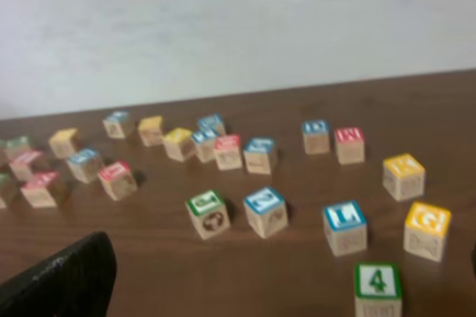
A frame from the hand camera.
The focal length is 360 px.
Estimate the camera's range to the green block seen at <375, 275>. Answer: Along the camera's viewing axis, the green block seen at <375, 275> is 250 millimeters out.
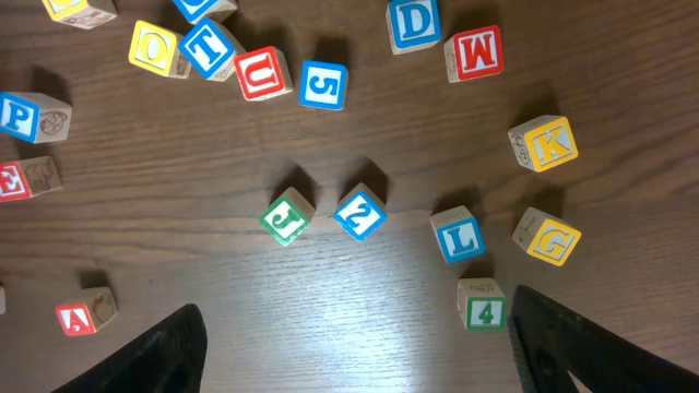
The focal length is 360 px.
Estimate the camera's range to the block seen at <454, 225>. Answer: Along the camera's viewing axis, the block seen at <454, 225> is 261 millimeters out.
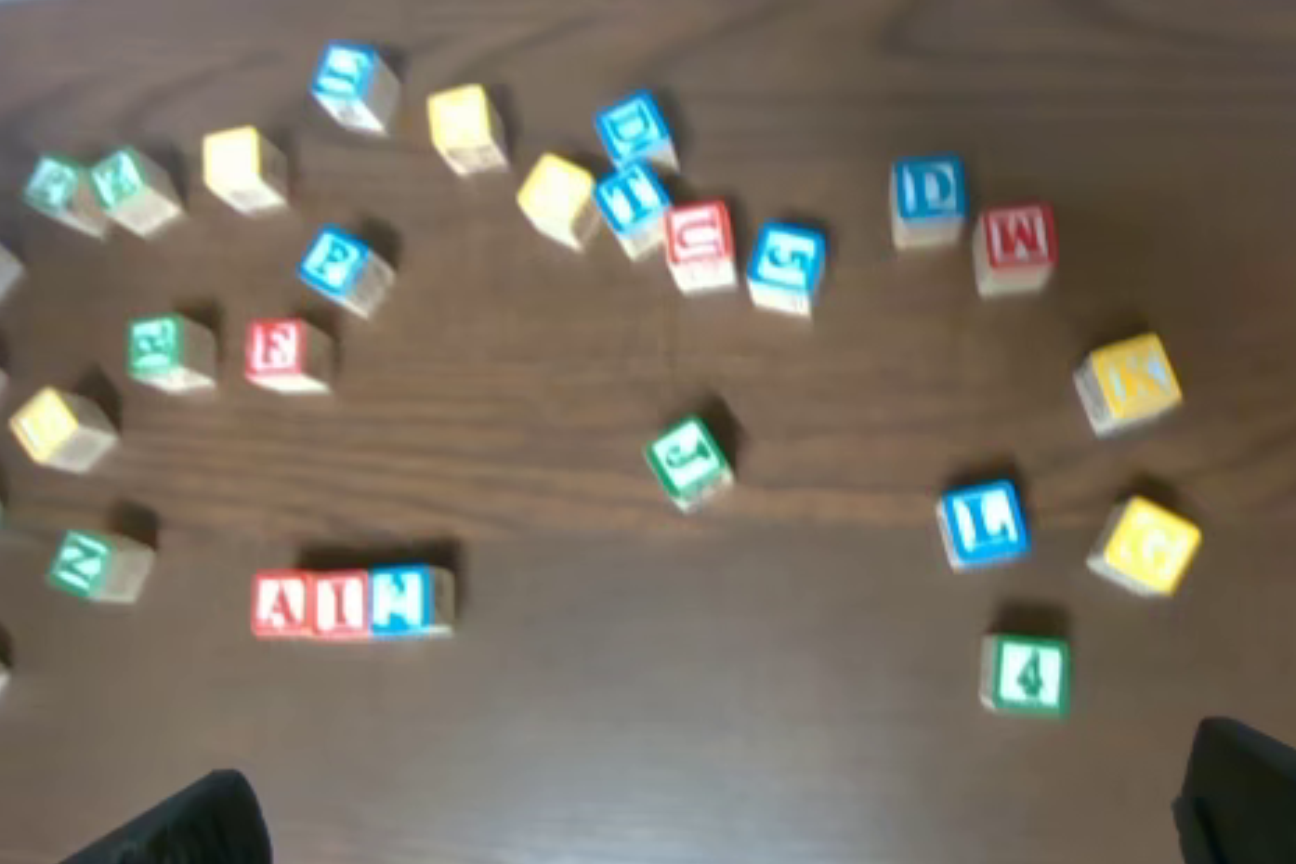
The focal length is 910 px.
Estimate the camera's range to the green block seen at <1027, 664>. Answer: Along the camera's viewing axis, the green block seen at <1027, 664> is 377 millimeters out.
